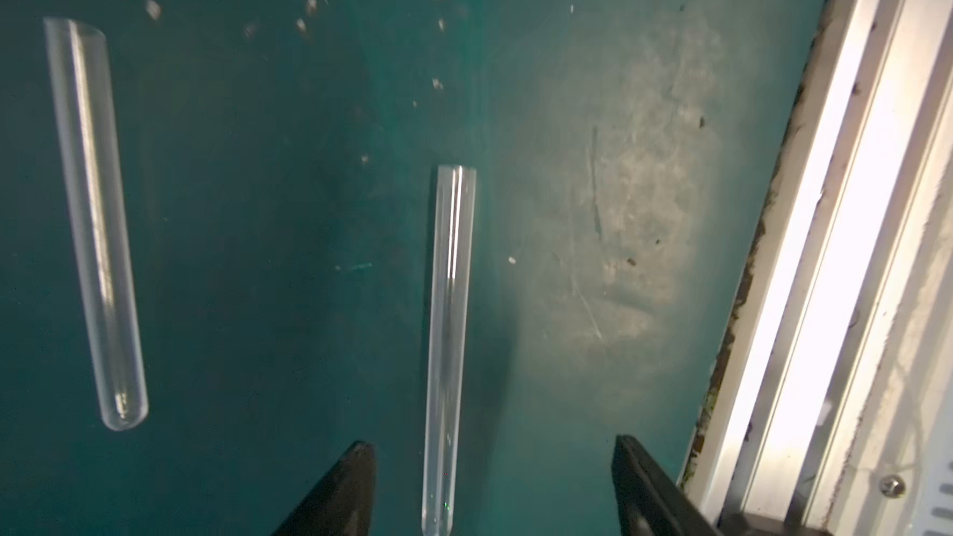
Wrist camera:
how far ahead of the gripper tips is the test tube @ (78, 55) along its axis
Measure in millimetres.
98 mm from the fingertips.
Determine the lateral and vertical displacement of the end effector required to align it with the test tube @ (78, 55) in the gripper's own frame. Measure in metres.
Shift 0.166 m left and 0.084 m up.
